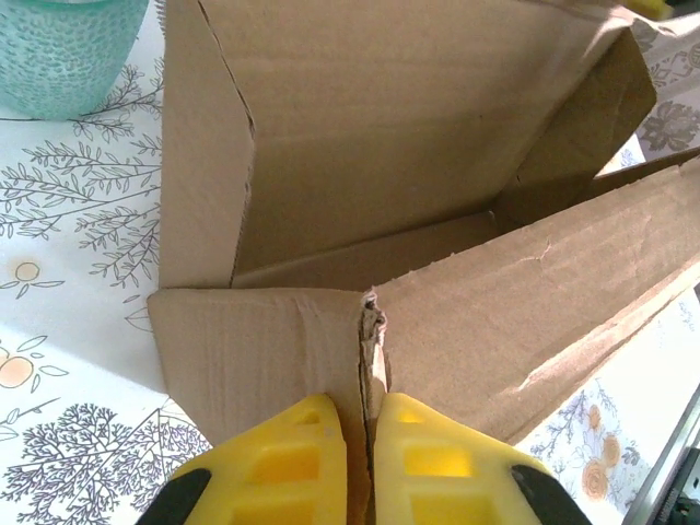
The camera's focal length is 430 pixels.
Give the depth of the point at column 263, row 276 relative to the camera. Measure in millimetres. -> 246
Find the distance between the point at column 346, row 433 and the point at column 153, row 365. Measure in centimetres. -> 15.1
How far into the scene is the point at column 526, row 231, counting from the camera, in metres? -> 0.129
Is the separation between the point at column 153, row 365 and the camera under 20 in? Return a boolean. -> True
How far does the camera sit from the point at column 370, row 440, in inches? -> 3.3
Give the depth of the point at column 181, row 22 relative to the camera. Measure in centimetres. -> 11.1
